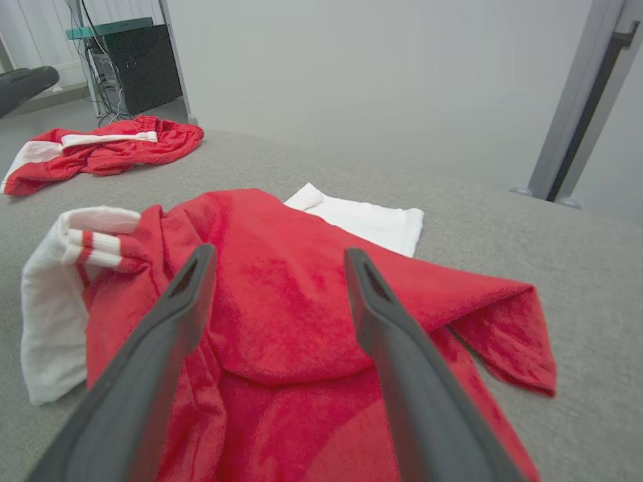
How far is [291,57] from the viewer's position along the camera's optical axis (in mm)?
736

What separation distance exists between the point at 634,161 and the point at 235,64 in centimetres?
83.9

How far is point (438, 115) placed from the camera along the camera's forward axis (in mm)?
626

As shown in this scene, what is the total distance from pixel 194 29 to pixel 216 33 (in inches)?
3.68

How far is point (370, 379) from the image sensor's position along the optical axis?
16.7 centimetres

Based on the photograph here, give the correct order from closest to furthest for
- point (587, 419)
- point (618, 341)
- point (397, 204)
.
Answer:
point (587, 419) → point (618, 341) → point (397, 204)

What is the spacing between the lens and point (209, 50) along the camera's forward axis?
863 millimetres

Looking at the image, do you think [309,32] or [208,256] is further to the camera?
[309,32]

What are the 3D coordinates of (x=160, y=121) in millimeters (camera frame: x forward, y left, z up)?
(517, 270, 201)

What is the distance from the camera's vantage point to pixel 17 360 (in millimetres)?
189

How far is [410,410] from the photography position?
6.4cm

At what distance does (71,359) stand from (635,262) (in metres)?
0.385

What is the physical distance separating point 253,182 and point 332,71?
456 millimetres

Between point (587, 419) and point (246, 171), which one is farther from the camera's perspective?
point (246, 171)

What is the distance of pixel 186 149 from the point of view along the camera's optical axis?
44.9 cm

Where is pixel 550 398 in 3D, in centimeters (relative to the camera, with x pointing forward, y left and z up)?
(17.2, -11.3, -7.9)

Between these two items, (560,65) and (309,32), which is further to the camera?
(309,32)

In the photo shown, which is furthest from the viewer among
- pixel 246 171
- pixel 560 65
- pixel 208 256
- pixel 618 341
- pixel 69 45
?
pixel 69 45

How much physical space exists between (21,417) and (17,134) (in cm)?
243.4

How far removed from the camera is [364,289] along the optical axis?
0.295 feet

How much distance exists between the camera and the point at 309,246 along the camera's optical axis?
205 mm

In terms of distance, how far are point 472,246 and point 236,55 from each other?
0.810 m

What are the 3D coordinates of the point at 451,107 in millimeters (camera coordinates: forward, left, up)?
(606, -230, 239)
